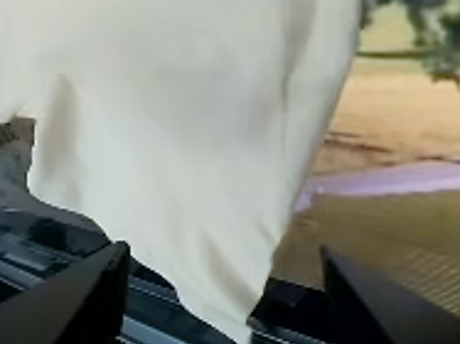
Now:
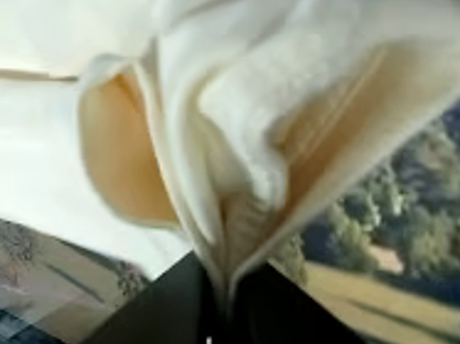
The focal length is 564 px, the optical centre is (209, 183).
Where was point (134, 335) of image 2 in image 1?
on the gripper
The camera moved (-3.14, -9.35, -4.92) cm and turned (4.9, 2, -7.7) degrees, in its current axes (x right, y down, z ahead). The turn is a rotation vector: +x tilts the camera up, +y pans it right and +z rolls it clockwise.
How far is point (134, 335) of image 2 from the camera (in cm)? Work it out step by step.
In image 1: it moves with the camera, so can't triangulate
Depth by eye ≈ 10.6 cm
